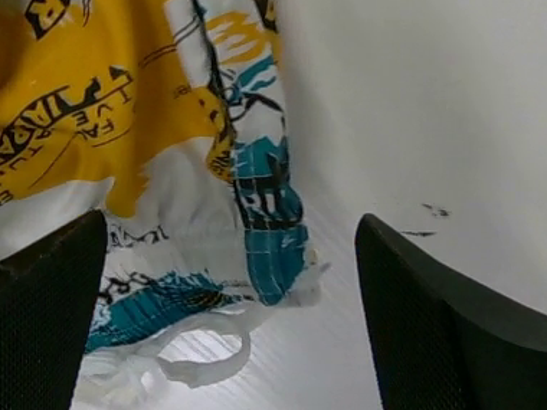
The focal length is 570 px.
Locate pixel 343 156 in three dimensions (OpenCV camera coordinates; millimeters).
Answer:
(24, -17, 199)

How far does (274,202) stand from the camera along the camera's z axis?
166 millimetres

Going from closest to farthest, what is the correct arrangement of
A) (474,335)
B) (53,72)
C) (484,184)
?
(474,335) < (53,72) < (484,184)

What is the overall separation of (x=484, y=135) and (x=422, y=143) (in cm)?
2.2

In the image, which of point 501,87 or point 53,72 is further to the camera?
point 501,87

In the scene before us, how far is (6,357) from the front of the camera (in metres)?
0.091

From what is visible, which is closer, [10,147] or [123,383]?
[10,147]

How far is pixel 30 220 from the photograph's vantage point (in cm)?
16.1

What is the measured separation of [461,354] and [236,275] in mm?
109

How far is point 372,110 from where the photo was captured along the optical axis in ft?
0.635

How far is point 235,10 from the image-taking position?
0.152 meters

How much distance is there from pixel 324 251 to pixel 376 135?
0.155 feet

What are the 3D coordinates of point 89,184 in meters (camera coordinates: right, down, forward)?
(-0.053, -0.006, 0.162)

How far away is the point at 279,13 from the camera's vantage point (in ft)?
0.588

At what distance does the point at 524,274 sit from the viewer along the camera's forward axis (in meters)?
0.221

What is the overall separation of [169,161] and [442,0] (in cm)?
10.3

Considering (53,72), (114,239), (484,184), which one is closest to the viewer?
(53,72)

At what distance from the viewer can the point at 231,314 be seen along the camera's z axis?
0.211 meters

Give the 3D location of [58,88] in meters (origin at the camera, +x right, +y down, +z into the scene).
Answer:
(-0.059, -0.032, 0.151)

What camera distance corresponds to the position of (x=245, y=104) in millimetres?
159

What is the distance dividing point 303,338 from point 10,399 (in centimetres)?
14.6
